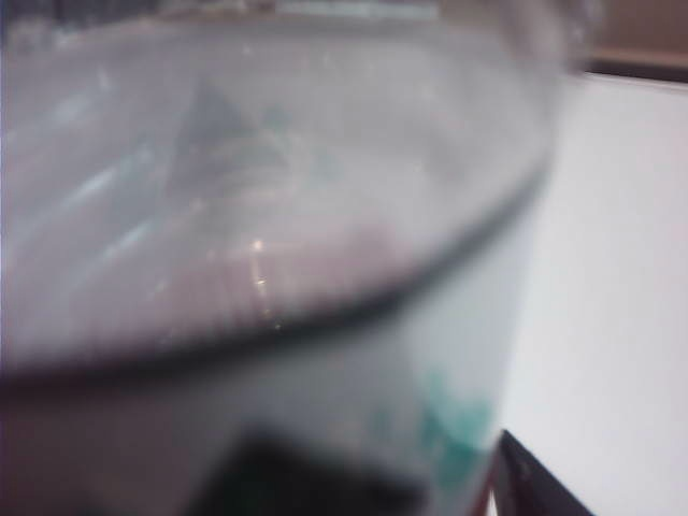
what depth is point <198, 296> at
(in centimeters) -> 22.6 cm.
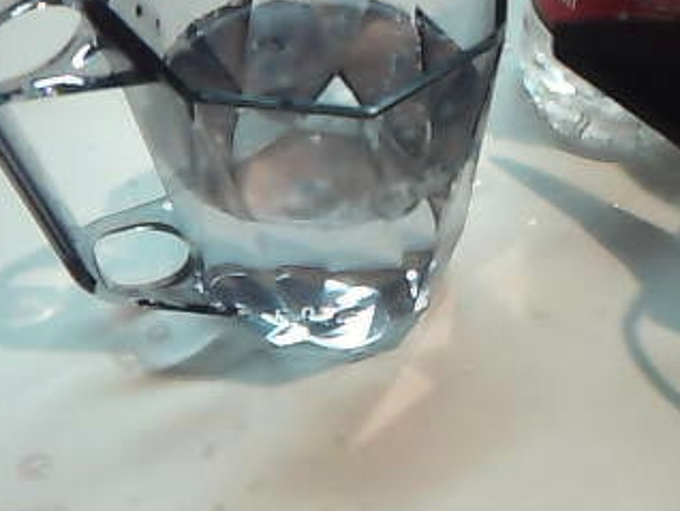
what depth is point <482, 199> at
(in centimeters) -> 28.4 cm.
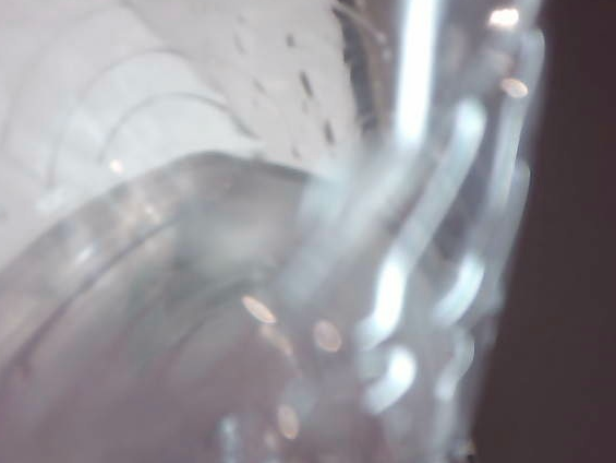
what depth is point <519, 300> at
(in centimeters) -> 58.8 cm.
